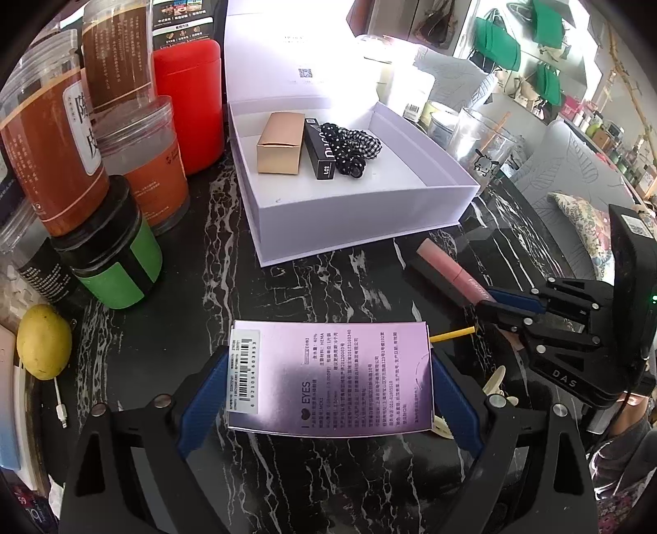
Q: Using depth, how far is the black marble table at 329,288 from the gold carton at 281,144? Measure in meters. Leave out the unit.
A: 0.149
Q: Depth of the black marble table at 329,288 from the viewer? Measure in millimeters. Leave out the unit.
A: 190
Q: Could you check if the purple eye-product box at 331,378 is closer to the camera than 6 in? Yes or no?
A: yes
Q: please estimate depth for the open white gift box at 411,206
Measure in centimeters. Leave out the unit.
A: 20.0
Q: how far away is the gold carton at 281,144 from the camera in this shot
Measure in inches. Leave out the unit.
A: 8.7
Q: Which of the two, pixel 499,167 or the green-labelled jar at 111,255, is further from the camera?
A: pixel 499,167
